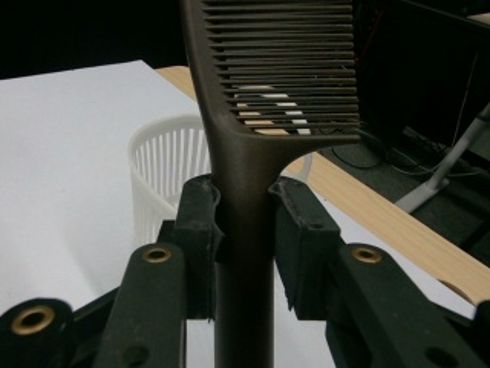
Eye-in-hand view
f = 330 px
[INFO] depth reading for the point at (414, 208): 143.5 centimeters
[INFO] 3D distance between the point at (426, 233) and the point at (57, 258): 38.2 centimeters
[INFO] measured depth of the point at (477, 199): 158.5 centimeters
